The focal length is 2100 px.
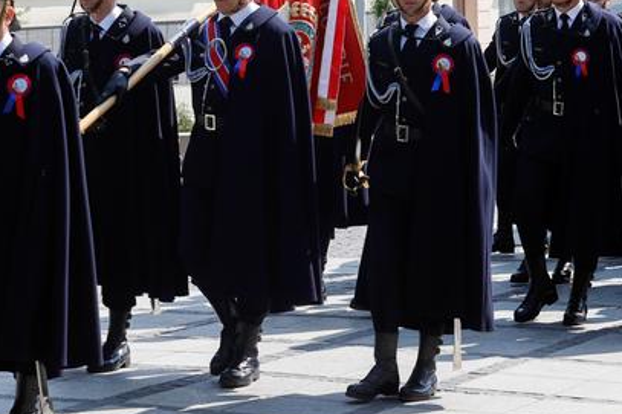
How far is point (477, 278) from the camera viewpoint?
9.21m

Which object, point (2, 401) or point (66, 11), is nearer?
point (2, 401)

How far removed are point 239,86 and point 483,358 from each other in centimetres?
194

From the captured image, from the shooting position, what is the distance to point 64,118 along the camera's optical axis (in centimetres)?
823

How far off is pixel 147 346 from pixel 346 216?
166cm

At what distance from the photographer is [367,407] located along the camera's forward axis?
9.04 meters

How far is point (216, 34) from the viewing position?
951 cm

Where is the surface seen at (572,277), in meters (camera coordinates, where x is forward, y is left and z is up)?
(12.39, -1.54, -0.41)

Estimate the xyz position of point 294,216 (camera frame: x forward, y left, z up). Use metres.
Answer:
(9.46, 0.08, -0.04)

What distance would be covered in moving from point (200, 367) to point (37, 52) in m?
2.39

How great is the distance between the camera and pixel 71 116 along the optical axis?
830 centimetres

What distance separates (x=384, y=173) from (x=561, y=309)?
3.12 metres

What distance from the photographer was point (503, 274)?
13.6m

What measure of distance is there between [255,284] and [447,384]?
3.24 feet

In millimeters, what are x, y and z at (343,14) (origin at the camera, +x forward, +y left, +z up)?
(11389, -174, 1045)

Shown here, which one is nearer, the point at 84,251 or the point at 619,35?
the point at 84,251

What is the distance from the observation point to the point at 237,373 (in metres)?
9.46

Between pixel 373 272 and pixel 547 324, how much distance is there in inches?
97.3

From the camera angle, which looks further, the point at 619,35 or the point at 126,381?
the point at 619,35

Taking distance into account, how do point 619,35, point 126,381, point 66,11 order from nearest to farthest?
point 126,381 → point 619,35 → point 66,11

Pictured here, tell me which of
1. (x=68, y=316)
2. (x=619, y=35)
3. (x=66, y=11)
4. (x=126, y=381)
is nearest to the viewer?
(x=68, y=316)

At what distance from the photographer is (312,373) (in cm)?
987

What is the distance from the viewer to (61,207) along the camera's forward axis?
8.16 meters
